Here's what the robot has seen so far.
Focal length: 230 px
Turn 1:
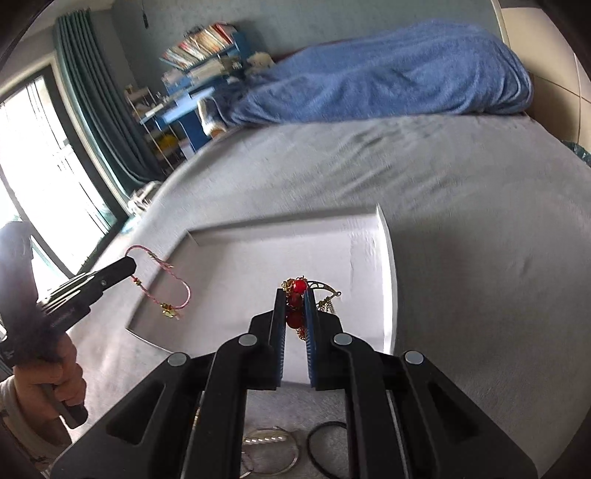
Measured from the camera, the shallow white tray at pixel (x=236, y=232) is 31.3 cm away.
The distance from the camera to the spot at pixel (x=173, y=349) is 21.8 cm.
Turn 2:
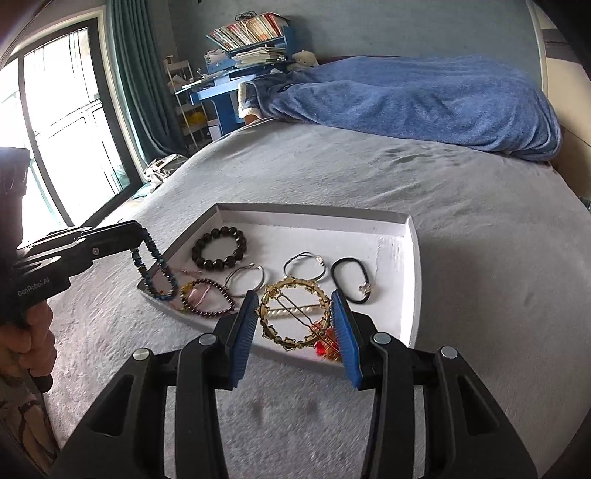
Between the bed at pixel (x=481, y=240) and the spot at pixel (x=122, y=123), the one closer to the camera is the bed at pixel (x=481, y=240).
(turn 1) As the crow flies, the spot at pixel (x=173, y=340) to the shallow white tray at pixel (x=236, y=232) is 17.0 cm.
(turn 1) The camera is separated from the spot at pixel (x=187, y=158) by 179.8 cm.
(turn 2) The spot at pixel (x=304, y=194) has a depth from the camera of 39.8 cm.
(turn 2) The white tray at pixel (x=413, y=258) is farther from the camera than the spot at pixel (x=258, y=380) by 3.3 cm.
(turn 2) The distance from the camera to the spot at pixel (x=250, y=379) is 16.7 cm.
